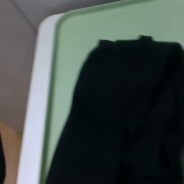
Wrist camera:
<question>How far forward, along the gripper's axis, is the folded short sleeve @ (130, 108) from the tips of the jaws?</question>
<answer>approximately 28.6 cm</answer>
